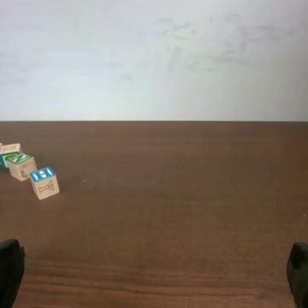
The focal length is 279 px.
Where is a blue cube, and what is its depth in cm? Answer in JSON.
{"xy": [44, 181], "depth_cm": 38.8}
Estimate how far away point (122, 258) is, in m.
0.304
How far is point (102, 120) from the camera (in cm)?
64.5
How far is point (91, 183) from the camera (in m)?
0.427
